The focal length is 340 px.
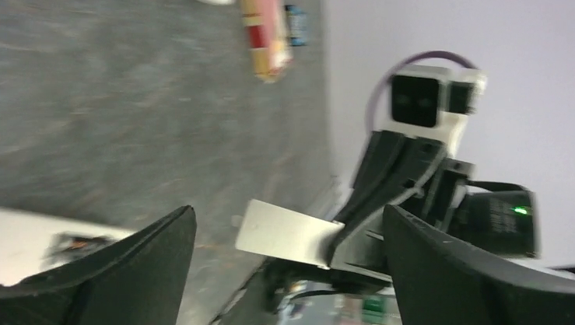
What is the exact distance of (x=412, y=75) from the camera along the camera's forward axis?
248 millimetres

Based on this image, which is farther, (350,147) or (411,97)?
(350,147)

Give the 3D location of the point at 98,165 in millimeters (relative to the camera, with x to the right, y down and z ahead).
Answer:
(-123, 2, 220)

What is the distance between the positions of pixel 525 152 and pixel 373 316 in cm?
48.4

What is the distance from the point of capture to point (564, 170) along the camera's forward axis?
630 mm

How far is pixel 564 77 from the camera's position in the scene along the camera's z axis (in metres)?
0.59

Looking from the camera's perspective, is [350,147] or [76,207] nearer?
[76,207]

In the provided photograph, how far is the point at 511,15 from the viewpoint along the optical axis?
1.967 ft

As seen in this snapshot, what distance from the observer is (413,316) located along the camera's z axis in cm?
11.1

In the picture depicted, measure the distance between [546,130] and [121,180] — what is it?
723 mm

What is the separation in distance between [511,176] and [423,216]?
0.56 metres

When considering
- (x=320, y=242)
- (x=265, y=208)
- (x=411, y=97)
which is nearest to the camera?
(x=265, y=208)

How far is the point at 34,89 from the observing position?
0.18m

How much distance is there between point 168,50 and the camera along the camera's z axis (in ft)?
0.90

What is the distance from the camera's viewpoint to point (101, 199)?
222mm

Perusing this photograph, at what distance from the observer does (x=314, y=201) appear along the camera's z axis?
2.145 ft

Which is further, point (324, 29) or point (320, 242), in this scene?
point (324, 29)

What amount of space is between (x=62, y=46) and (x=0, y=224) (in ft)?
0.34

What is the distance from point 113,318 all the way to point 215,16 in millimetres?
313

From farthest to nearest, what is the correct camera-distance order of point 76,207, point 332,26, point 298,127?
point 332,26, point 298,127, point 76,207

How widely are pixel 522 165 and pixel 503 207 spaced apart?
48.8 cm

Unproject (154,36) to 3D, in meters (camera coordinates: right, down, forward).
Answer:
(-0.102, -0.097, 0.261)

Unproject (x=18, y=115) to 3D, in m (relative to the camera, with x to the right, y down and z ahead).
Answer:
(-0.140, -0.024, 0.176)
